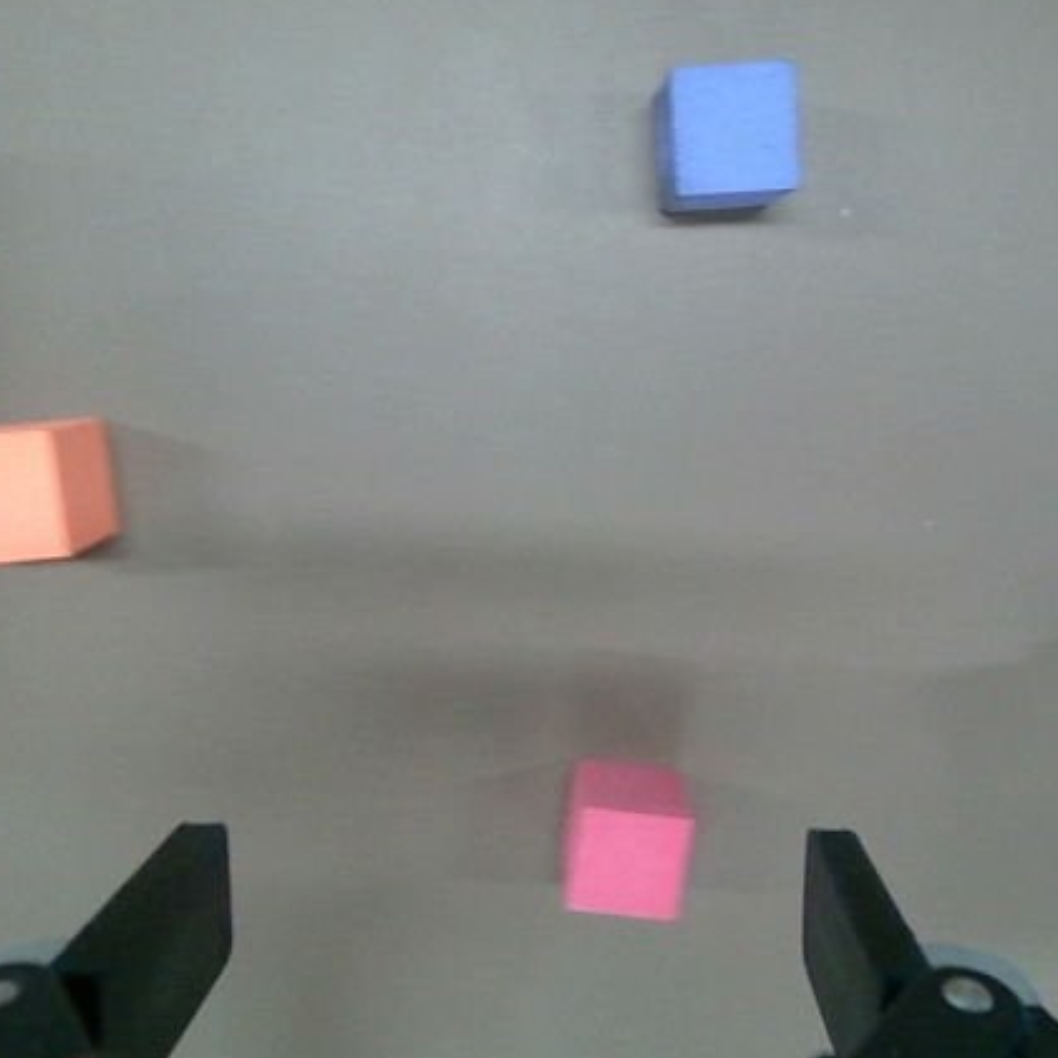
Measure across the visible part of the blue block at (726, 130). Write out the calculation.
True size ≈ 6.5 cm
Edge pixels: (722, 63), (732, 207)
Size in the image = √((732 − 722)² + (207 − 63)²) = 144 px
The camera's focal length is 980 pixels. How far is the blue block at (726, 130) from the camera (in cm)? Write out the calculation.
Depth = focal length × true size ÷ size in the image = 980 × 6.5 ÷ 144 = 44.2 cm
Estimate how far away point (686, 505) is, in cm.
54.3
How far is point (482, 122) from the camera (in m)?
0.505
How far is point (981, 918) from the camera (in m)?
0.594
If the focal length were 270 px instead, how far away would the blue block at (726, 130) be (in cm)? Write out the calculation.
Depth = focal length × true size ÷ size in the image = 270 × 6.5 ÷ 144 = 12.2 cm
